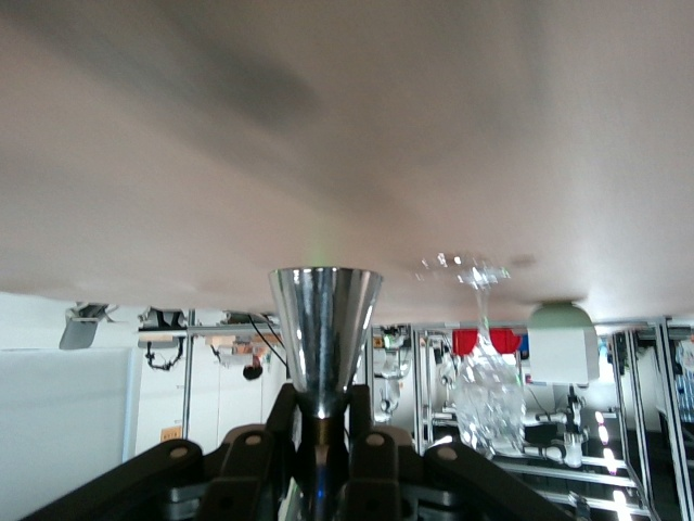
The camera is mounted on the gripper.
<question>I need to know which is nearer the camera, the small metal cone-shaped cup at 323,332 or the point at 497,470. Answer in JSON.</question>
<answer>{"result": "point at 497,470"}</answer>
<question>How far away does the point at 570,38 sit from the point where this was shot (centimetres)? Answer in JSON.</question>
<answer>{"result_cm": 11.2}</answer>
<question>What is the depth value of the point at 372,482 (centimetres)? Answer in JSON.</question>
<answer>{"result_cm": 9.2}</answer>
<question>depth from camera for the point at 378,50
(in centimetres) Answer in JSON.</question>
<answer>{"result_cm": 11.6}</answer>
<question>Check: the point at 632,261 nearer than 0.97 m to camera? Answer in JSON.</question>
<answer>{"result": true}</answer>
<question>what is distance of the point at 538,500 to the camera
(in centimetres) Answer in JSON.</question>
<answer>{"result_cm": 9.3}</answer>
